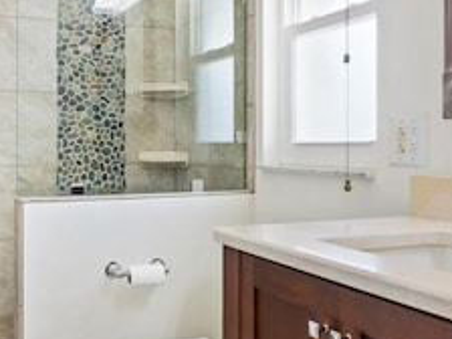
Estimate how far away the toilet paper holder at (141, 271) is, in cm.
241.2
